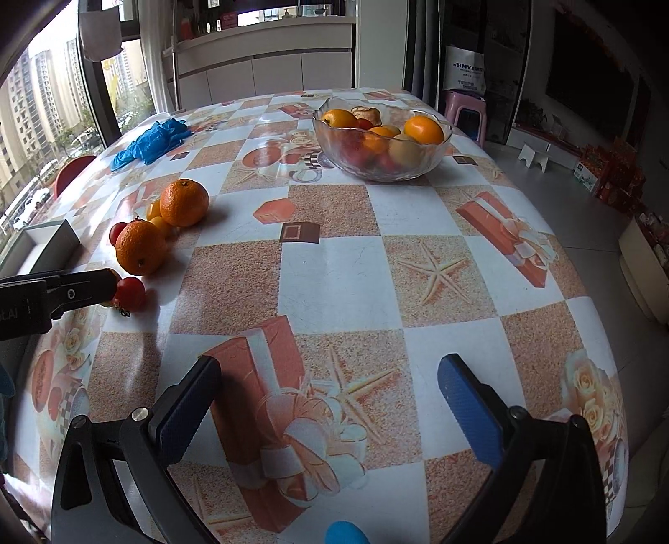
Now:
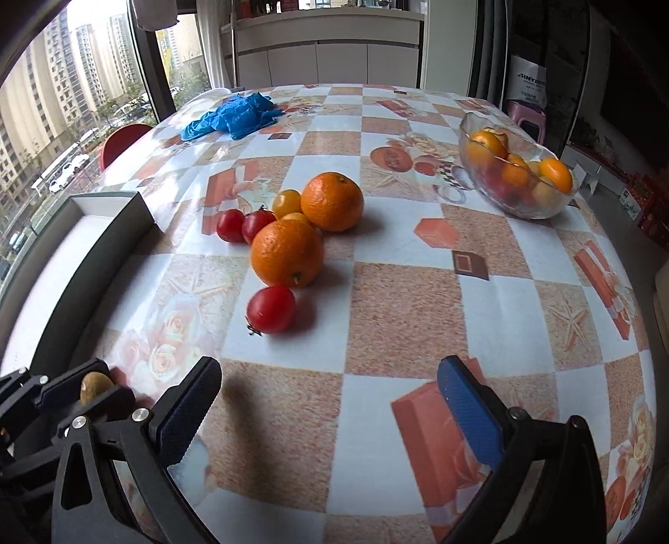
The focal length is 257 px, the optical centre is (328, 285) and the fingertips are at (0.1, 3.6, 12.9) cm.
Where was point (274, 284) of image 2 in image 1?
[129, 271]
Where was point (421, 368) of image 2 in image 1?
[227, 326]
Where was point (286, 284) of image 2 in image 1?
[135, 269]
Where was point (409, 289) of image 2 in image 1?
[230, 262]
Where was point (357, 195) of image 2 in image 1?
[200, 193]
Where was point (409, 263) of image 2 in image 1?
[237, 240]
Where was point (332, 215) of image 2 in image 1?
[175, 213]
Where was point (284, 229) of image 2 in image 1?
[130, 228]
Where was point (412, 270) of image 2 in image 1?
[238, 245]
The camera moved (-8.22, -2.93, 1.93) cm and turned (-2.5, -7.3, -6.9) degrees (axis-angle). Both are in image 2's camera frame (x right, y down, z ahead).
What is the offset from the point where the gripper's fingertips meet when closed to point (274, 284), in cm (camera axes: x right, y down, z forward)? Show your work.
In image 1: (129, 271)
Lens distortion: too large to triangulate
Estimated depth ≈ 12.3 cm
Right of the camera = (x − centre x) × depth ÷ focal length = (274 − 328) × 12.3 ÷ 257 = -2.6 cm
Down from the camera = (y − centre y) × depth ÷ focal length = (284 − 285) × 12.3 ÷ 257 = 0.0 cm
Offset = (right, down, depth) − fingertips = (-2.6, 0.0, 12.3) − (0.1, 3.6, 12.9) = (-2.7, -3.6, -0.6) cm
Is that point where the fingertips would close? no
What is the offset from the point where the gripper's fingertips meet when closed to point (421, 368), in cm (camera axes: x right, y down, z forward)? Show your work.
In image 1: (227, 326)
Lens distortion: too large to triangulate
Estimated depth ≈ 11.2 cm
Right of the camera ≈ 4.4 cm
Down from the camera ≈ 3.9 cm
Offset = (right, down, depth) − fingertips = (4.4, 3.9, 11.2) − (0.1, 3.6, 12.9) = (4.3, 0.3, -1.7) cm
Is that point where the fingertips would close? maybe
